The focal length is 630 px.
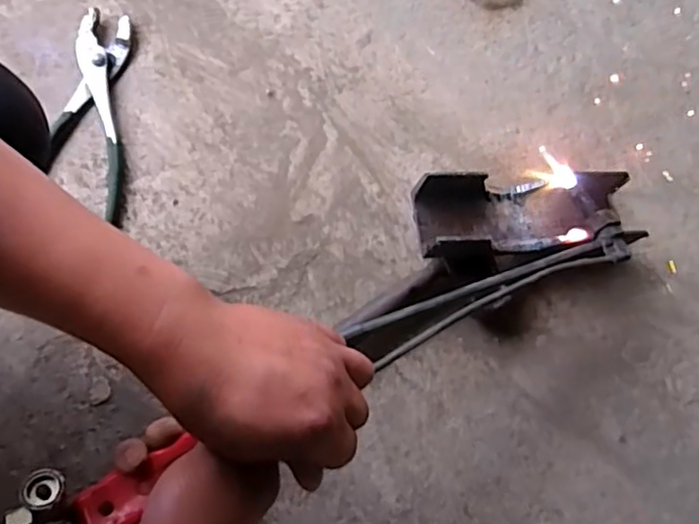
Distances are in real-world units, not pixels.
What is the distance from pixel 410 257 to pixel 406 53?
0.213 meters

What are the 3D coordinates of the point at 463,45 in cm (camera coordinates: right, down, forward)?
(11.7, -22.2, 64.3)

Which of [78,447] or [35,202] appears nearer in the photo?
[35,202]

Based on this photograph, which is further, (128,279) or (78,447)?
(78,447)

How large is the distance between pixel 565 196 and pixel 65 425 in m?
0.506

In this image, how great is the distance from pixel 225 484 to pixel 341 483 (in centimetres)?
23.2

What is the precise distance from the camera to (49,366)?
1.910 feet

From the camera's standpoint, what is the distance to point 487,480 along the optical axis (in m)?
0.556

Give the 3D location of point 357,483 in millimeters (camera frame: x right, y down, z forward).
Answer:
(7, 197, 557)

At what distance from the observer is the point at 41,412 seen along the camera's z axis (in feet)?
1.879

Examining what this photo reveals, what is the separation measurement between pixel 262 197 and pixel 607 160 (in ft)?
1.113

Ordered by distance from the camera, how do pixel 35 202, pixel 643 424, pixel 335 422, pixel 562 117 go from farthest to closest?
pixel 562 117
pixel 643 424
pixel 335 422
pixel 35 202

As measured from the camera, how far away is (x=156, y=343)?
1.027 ft

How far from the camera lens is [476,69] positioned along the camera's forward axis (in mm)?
637

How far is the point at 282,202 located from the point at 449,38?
0.797 ft

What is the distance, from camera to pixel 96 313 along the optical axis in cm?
30.7

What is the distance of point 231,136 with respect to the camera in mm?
623

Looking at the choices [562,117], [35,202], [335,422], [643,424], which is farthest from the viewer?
[562,117]

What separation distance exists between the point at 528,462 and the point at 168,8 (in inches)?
22.40

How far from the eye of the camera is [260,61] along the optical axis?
636 millimetres

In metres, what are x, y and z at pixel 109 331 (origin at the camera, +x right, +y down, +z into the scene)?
(-0.119, 0.034, 0.311)

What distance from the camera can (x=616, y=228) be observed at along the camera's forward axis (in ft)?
1.664

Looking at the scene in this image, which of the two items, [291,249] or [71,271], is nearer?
[71,271]
